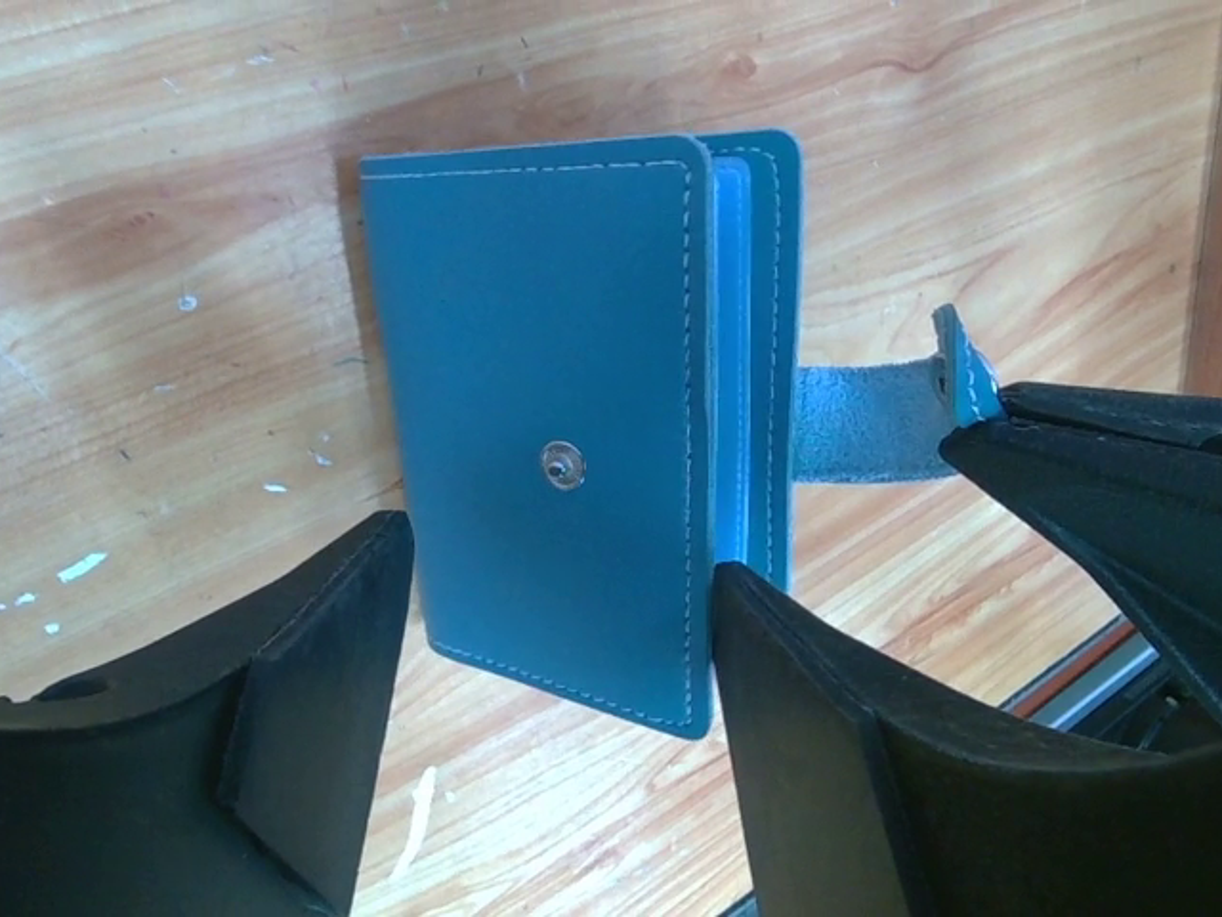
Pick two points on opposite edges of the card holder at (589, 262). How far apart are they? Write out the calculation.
Physical size ≈ 10.0 cm
Edge pixels: (646, 138), (692, 736)
Size in the image = sqrt((692 - 646)^2 + (736 - 138)^2) = 600 px
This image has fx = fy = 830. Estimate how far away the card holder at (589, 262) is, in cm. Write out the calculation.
Distance from the camera = focal length * physical size / size in the image = 830 * 10.0 / 600 = 13.8 cm
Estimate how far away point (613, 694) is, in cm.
15.5
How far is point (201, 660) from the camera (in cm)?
8.9
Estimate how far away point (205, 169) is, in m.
0.146
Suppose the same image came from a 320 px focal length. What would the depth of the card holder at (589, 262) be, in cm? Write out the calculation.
Distance from the camera = focal length * physical size / size in the image = 320 * 10.0 / 600 = 5.3 cm
